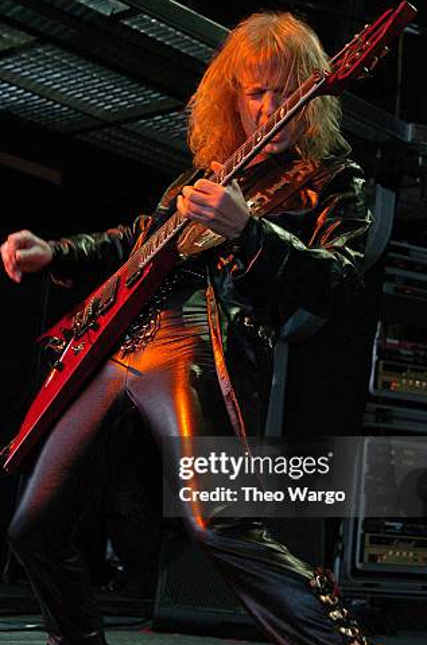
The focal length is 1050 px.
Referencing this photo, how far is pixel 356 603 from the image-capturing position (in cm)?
553

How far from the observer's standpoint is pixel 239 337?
2.42m

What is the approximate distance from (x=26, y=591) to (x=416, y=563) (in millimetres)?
2443

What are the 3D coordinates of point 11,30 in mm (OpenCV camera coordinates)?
(-920, -1331, 4797)

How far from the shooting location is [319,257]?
87.6 inches

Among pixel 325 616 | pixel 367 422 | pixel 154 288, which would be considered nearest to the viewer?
pixel 325 616

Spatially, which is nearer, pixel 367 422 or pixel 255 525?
pixel 255 525

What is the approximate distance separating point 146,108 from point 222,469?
352 centimetres

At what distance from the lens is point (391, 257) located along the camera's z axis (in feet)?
21.4

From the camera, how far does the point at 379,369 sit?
646 centimetres

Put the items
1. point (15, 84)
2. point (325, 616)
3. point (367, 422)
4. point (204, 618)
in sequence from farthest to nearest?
point (367, 422)
point (15, 84)
point (204, 618)
point (325, 616)

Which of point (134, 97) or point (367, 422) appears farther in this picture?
point (367, 422)

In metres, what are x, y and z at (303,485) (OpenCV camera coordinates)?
(0.51, 0.91, 5.83)

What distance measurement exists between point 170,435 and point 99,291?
1.64 feet

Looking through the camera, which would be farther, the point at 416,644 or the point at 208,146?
the point at 416,644

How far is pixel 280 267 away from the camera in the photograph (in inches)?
85.8

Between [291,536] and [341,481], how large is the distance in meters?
1.67

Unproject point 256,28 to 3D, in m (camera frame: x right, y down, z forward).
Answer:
(0.11, -0.76, 2.71)

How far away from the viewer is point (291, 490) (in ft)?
17.5

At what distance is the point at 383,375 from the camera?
21.2ft

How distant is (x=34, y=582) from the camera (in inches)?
105

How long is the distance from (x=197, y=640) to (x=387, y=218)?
8.68 ft

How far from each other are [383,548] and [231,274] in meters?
4.49
